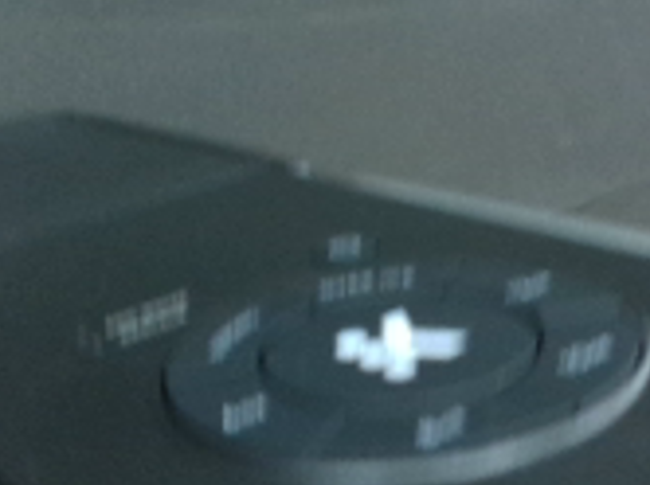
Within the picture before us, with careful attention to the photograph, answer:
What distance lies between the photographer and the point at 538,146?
60.7 centimetres

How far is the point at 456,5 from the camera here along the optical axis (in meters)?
0.549

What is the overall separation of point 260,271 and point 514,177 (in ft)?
1.346

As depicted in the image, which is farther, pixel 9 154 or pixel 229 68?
pixel 229 68

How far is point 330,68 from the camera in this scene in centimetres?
52.2

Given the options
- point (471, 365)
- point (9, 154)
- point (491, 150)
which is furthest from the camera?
point (491, 150)

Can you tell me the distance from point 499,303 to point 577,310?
0.012 meters

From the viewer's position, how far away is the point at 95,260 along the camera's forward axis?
227 mm

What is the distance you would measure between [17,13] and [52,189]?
0.645 feet

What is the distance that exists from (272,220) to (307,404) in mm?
89

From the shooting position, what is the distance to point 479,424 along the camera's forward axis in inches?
5.67

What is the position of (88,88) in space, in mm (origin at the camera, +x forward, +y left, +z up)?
(479, 94, 61)

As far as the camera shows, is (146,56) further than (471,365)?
Yes

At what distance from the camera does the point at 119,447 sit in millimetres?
153

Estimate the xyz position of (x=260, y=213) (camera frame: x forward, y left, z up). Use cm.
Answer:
(24.5, 1.3, 0.6)

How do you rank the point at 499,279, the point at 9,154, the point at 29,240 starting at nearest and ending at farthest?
the point at 499,279 < the point at 29,240 < the point at 9,154

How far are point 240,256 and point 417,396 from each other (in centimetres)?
7.4

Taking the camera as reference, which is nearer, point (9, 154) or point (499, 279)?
point (499, 279)

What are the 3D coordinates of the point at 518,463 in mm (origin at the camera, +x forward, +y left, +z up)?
(137, -22, -25)

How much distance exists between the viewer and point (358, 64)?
0.529 m

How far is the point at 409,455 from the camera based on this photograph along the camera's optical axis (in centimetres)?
13.9

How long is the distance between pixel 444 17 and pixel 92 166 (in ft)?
0.933

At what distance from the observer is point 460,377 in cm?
15.7
